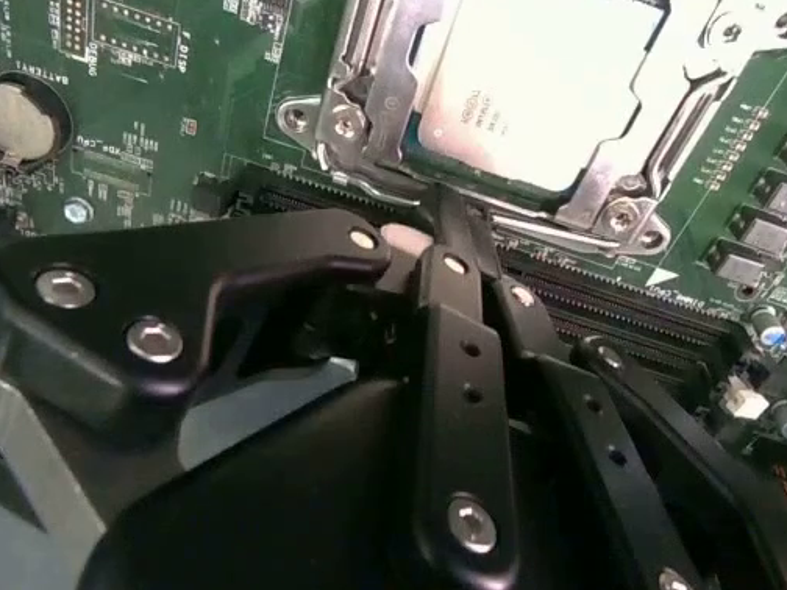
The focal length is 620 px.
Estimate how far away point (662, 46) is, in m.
0.128
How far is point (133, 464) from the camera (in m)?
0.067
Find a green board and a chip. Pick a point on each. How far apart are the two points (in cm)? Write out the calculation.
Green board: at (177, 119), depth ≈ 15.5 cm
Chip: at (556, 80), depth ≈ 13.3 cm
Difference in the image plane ≈ 9.0 cm
Depth difference = 15.5 − 13.3 = 2.2 cm
Distance = √(difference in the image plane² + depth difference²) = √(9.0² + 2.2²) = 9.3 cm
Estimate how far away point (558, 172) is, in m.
0.145
